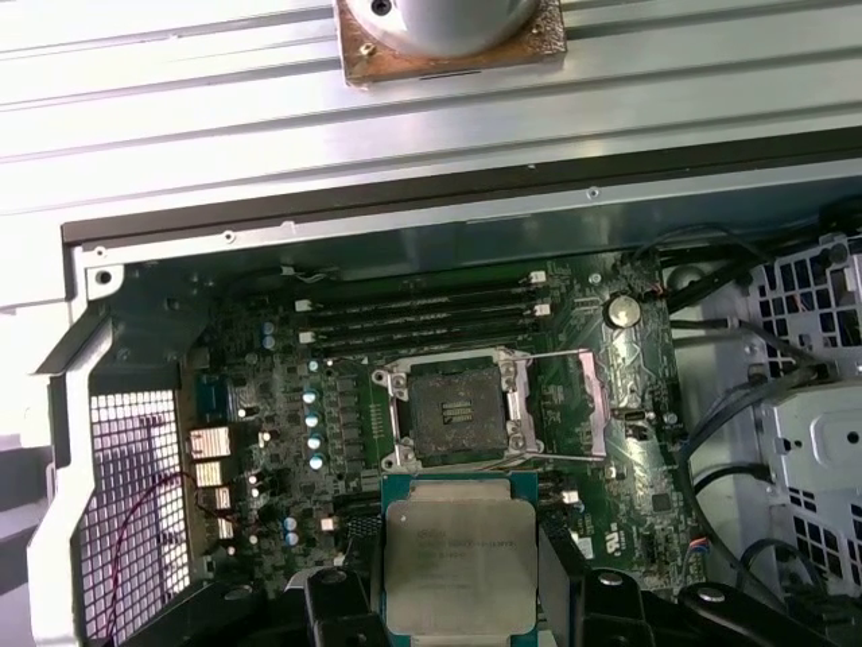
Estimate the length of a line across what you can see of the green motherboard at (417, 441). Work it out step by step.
Real span: about 28.4 cm
Edges: (234, 455), (681, 421)
Apparent span = sqrt((681 - 234)^2 + (455 - 421)^2) = 448 px
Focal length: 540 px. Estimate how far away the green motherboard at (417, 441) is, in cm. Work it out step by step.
Depth = focal length * real span / apparent span = 540 * 28.4 / 448 = 34.2 cm
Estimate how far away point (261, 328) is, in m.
0.346
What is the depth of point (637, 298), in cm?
34.4
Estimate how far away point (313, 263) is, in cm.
31.2
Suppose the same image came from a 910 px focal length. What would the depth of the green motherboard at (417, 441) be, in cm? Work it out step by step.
Depth = focal length * real span / apparent span = 910 * 28.4 / 448 = 57.7 cm
